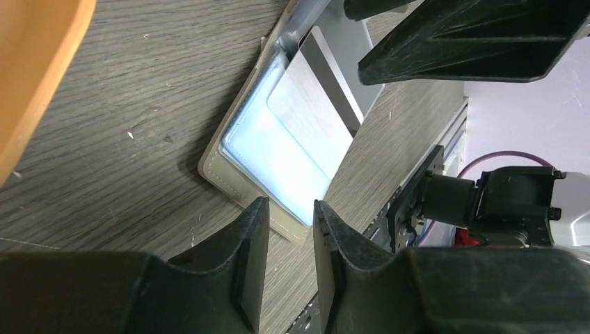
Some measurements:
| the holder near x=272, y=153 vs pixel x=424, y=241 farther | Pixel x=424, y=241 |
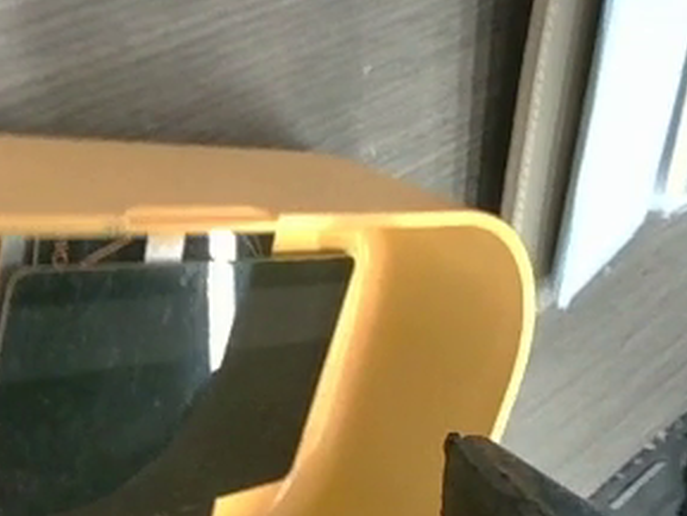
| pixel x=314, y=393 vs the black card near x=162, y=407 farther | Pixel x=314, y=393 |
